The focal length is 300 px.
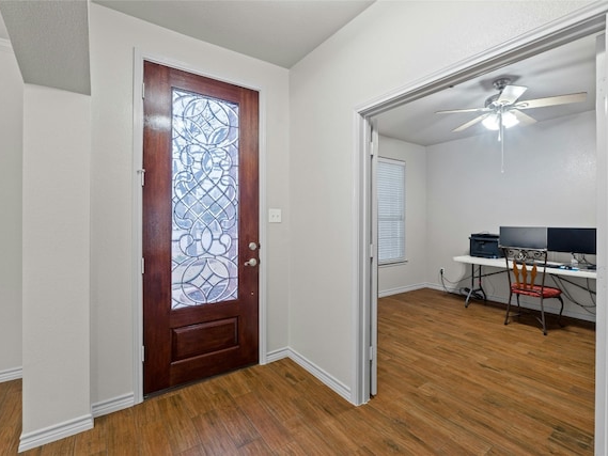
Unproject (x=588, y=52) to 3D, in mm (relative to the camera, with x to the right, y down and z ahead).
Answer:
(2409, -1484, 2487)

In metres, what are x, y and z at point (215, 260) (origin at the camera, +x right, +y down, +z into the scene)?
(-0.73, 0.26, 2.53)

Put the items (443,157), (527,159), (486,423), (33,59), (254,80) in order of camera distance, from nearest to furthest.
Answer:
(33,59) → (486,423) → (254,80) → (527,159) → (443,157)

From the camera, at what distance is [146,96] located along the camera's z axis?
225 centimetres

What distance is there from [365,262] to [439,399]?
1.15m

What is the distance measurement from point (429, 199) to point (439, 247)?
0.95m

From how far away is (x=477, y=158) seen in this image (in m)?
5.03

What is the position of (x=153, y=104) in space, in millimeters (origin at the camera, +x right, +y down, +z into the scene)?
(-1106, -915, 2268)

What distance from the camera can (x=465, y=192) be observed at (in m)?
5.20

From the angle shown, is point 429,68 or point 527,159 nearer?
point 429,68

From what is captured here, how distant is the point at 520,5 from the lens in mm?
1285

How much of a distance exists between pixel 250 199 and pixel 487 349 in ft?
9.14

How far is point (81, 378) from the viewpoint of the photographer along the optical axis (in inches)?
75.0

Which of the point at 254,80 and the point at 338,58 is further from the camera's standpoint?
the point at 254,80

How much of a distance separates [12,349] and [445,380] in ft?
11.5

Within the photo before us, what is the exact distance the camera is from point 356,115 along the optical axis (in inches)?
83.1

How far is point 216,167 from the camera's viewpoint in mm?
2514

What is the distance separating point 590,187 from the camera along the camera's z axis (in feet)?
12.5

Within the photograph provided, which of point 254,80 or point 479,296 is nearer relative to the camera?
point 254,80

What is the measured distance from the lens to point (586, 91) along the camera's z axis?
127 inches

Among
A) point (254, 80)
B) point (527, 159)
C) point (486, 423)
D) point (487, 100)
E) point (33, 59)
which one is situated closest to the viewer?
point (33, 59)

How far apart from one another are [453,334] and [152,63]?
3.92 metres

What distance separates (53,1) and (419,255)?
570 centimetres
